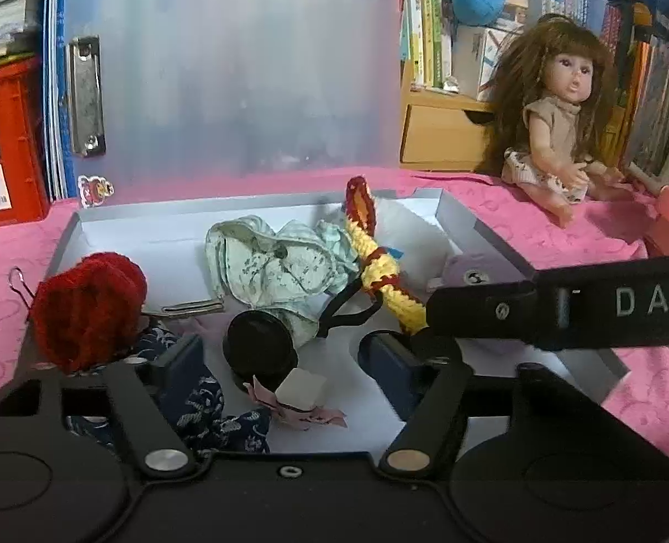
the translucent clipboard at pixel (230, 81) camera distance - 12.9 in.
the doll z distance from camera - 16.4 in.
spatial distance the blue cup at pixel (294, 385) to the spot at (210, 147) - Can't see any blue cup.
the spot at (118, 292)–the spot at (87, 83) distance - 8.0 in.
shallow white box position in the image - (463, 219)
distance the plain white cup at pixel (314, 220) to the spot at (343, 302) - Not found.
